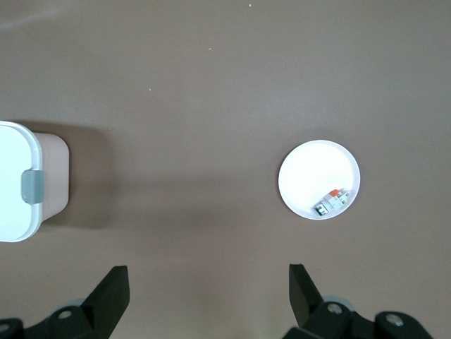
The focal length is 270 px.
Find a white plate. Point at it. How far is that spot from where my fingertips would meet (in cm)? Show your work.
Where the fingertips would meet: at (209, 270), depth ≈ 16.4 cm
White plate: at (320, 166), depth ≈ 63.0 cm
Ahead = object depth - fingertip depth = 63.0 - 16.4 = 46.6 cm
Right of the fingertips ≈ 22.6 cm
Down from the fingertips ≈ -7.0 cm
Distance = sqrt(ahead^2 + right^2 + down^2) = sqrt(46.6^2 + 22.6^2 + (-7.0)^2) = 52.3 cm
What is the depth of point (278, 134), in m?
0.633
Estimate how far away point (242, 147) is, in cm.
64.2
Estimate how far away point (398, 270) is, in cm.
65.5
